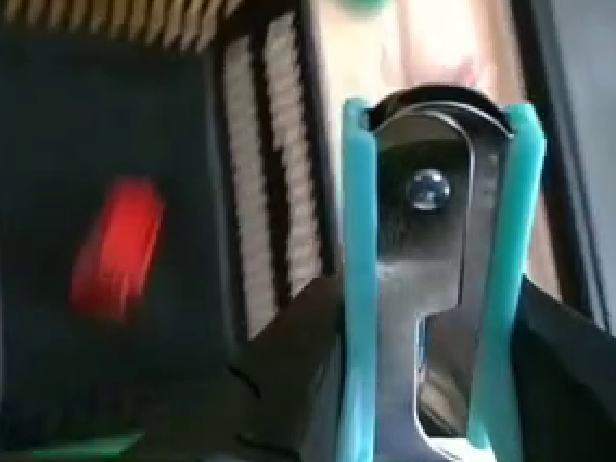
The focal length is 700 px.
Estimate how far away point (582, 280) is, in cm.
38.4
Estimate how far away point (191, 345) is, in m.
0.25
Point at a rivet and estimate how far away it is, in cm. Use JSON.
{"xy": [428, 194], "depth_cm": 8.8}
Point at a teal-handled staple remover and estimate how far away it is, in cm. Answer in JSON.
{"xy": [426, 280], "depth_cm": 9.2}
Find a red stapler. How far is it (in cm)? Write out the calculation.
Pixel: (116, 252)
Edge pixels: (86, 236), (154, 259)
Size in the image = √((154 - 86)² + (259 - 236)²) = 72 px
Actual size ≈ 2.2 cm
Distance from the camera = focal length · actual size / size in the image = 700 · 2.2 / 72 = 21.4 cm
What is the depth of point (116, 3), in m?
0.24
